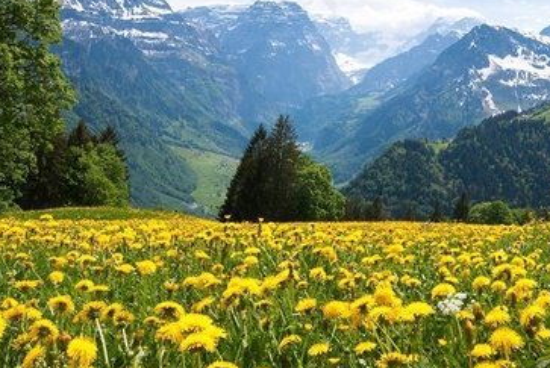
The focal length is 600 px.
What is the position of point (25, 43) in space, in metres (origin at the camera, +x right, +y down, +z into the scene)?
(-13.05, -7.45, 31.99)

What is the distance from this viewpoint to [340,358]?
3350 mm

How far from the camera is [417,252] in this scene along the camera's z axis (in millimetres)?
7962

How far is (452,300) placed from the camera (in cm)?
381

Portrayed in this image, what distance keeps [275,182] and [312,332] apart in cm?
7166

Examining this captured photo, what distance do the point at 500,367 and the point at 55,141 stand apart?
79.5 metres

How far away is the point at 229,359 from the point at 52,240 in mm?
4588

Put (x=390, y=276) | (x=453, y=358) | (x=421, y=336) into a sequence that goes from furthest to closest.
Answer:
(x=390, y=276) → (x=421, y=336) → (x=453, y=358)

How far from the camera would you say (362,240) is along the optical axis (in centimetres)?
926

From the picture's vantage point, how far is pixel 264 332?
3.77m

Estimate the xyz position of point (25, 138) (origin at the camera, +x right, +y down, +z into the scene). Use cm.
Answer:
(-1315, -249, 3276)

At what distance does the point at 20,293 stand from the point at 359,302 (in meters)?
3.07

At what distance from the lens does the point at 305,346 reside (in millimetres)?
3578

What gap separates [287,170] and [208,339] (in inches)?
2896

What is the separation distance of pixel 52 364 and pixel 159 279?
2901 mm

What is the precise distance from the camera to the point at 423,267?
6685 millimetres

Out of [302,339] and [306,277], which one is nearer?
[302,339]

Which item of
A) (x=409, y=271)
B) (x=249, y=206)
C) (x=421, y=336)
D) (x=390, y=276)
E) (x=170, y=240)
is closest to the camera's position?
(x=421, y=336)

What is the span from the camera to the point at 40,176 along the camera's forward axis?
247ft

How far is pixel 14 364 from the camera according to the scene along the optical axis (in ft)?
11.2

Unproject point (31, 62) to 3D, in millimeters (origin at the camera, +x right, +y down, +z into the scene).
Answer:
(-12801, -6461, 32249)

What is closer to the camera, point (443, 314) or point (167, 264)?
point (443, 314)

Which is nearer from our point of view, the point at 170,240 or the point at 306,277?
the point at 306,277
